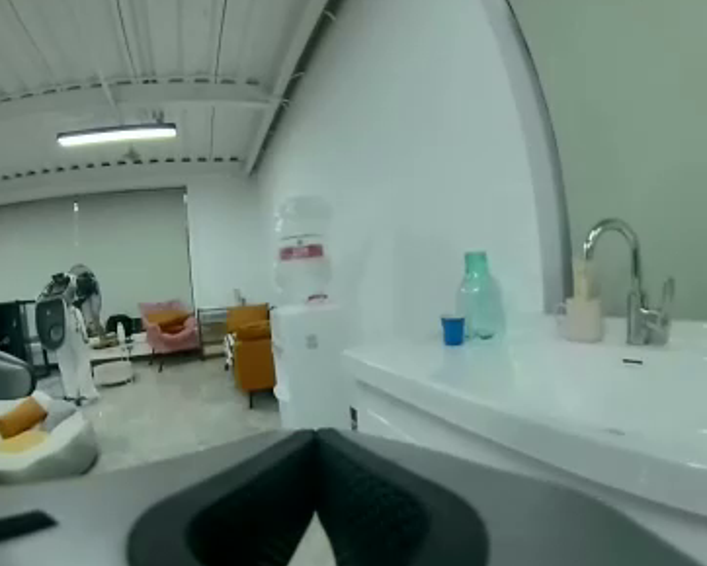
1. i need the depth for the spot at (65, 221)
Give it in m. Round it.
Roughly 3.0 meters.
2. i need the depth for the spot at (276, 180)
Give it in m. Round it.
Roughly 3.1 meters.
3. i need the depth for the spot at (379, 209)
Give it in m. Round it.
Roughly 1.5 meters.
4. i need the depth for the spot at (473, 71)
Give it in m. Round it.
Roughly 0.9 meters.
